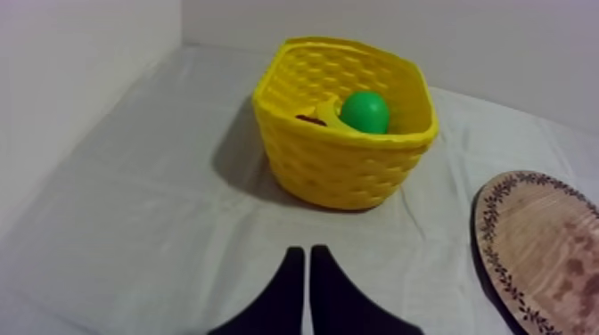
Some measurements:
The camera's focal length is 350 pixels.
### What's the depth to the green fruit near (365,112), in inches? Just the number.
17.3

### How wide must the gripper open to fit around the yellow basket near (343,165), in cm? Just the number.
18.4

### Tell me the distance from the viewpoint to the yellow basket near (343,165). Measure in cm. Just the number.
32.2

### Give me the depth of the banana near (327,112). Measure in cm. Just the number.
45.8

